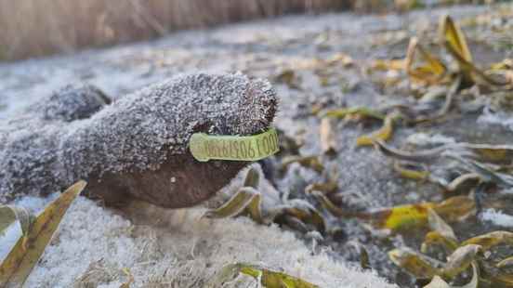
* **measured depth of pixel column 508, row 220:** 453 millimetres
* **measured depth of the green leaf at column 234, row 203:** 448 millimetres
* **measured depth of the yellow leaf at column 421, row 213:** 475 millimetres
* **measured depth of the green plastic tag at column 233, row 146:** 376 millimetres
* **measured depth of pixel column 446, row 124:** 608 millimetres
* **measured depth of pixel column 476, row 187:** 493 millimetres
